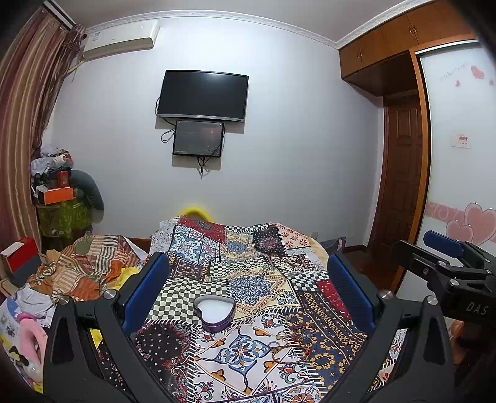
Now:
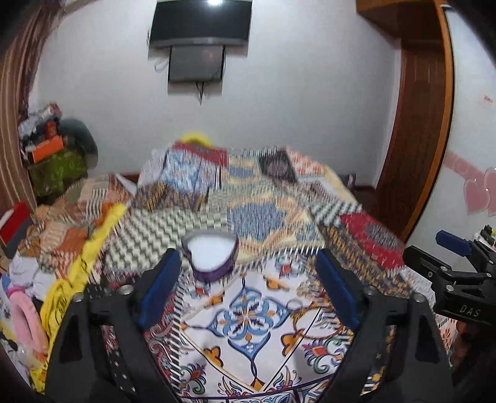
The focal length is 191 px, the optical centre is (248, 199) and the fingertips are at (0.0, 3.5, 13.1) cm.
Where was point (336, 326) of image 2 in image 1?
[301, 357]
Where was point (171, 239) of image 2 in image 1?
[184, 301]
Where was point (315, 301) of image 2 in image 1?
[289, 343]
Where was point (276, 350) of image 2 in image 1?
[260, 370]
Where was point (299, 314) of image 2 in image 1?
[277, 350]
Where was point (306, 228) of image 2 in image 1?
[286, 294]
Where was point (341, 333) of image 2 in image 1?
[305, 360]
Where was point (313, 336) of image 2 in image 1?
[285, 362]
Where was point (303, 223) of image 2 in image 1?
[284, 291]
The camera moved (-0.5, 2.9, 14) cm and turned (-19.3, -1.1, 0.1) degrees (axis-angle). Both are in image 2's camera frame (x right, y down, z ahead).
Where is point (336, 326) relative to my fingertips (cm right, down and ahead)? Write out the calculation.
In image 1: (301, 357)
Lens distortion: too large to triangulate
Estimated depth ≈ 17.0 cm
Right of the camera ≈ 10.3 cm
Down from the camera ≈ 14.9 cm
Offset = (right, down, depth) − fingertips = (10.3, 14.9, 17.0) − (0.0, 3.5, 13.1) = (10.3, 11.4, 3.9) cm
If I closed now, would that point be between the fingertips? no
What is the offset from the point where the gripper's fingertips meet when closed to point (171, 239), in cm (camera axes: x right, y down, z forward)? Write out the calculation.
In image 1: (184, 301)
Lens distortion: too large to triangulate
Estimated depth ≈ 34.6 cm
Right of the camera ≈ -15.0 cm
Down from the camera ≈ 7.7 cm
Offset = (right, down, depth) − fingertips = (-15.0, 7.7, 34.6) − (0.0, 3.5, 13.1) = (-15.0, 4.2, 21.5) cm
If I closed now, would that point be between the fingertips? no
